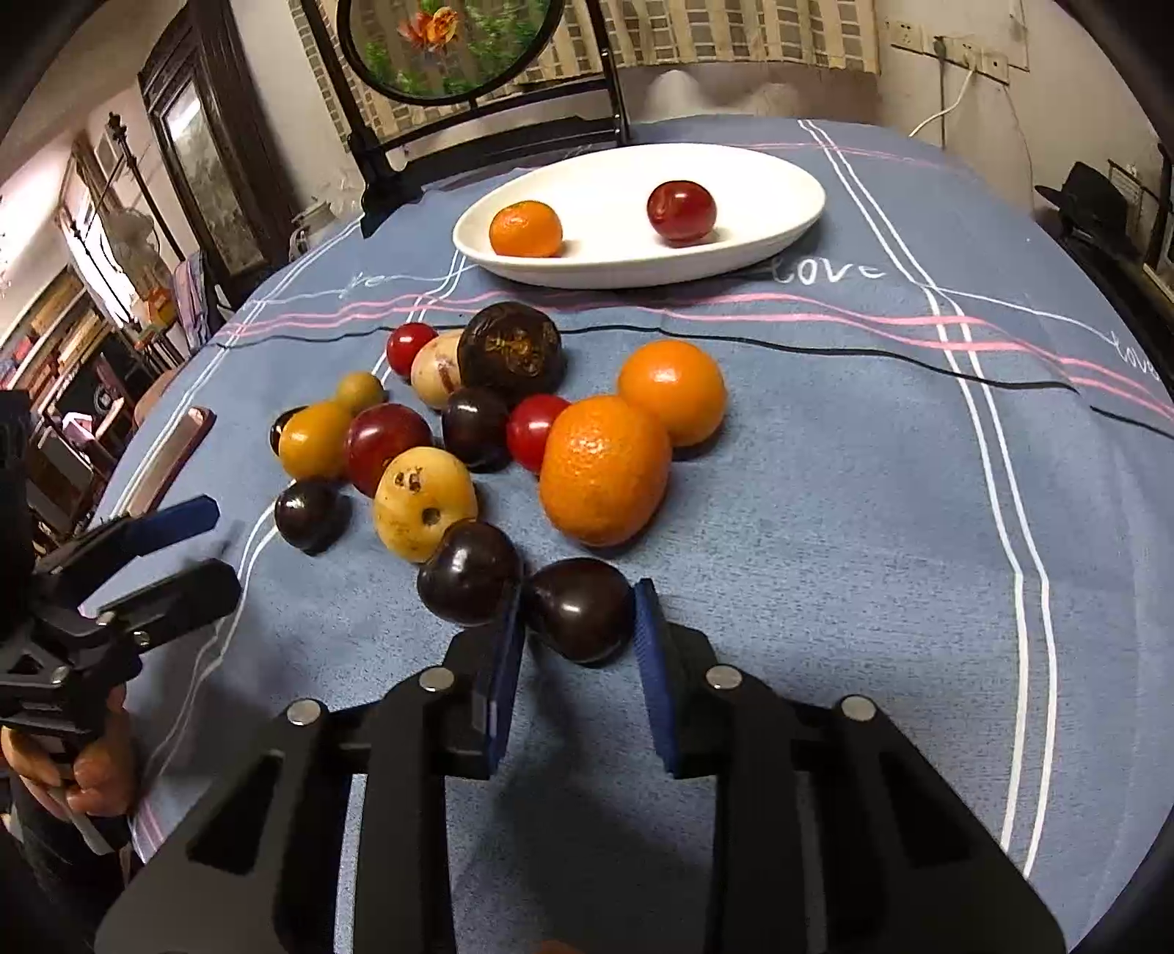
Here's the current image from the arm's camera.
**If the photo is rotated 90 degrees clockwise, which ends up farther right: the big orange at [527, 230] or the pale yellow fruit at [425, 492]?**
the big orange

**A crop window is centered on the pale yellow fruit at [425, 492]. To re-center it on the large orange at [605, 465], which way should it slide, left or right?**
right

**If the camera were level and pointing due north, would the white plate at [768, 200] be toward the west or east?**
east

